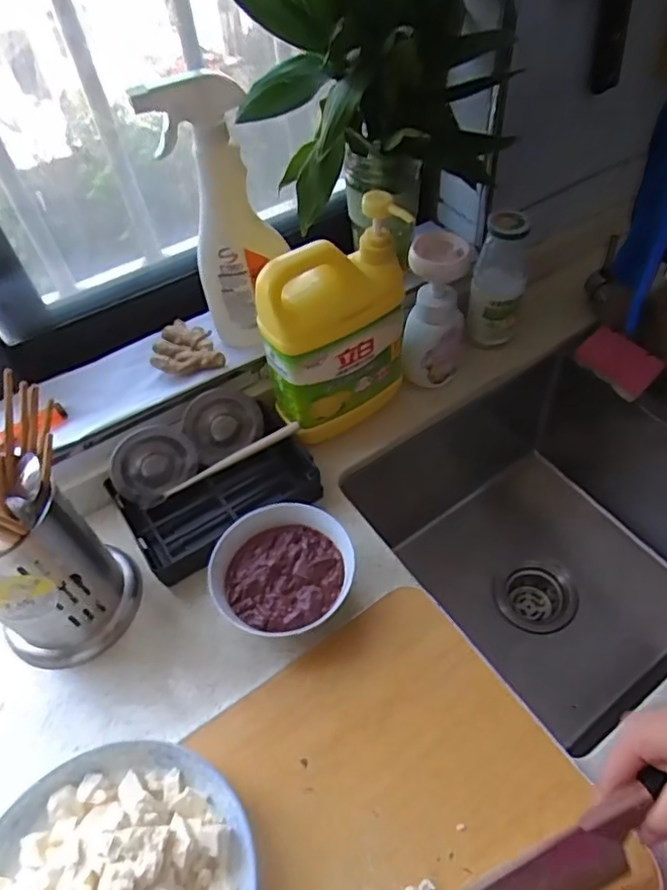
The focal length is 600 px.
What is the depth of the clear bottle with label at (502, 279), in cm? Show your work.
Endpoints: (511, 210), (486, 348)
Actual size ≈ 16.2 cm
Size in the image = sqrt((511 - 486)^2 + (348 - 210)^2) = 140 px
Distance = focal length * actual size / size in the image = 600 * 16.2 / 140 = 69.4 cm
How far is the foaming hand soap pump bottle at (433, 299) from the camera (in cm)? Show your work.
Endpoints: (442, 229), (423, 387)
Actual size ≈ 17.6 cm
Size in the image = sqrt((442 - 423)^2 + (387 - 229)^2) = 159 px
Distance = focal length * actual size / size in the image = 600 * 17.6 / 159 = 66.4 cm
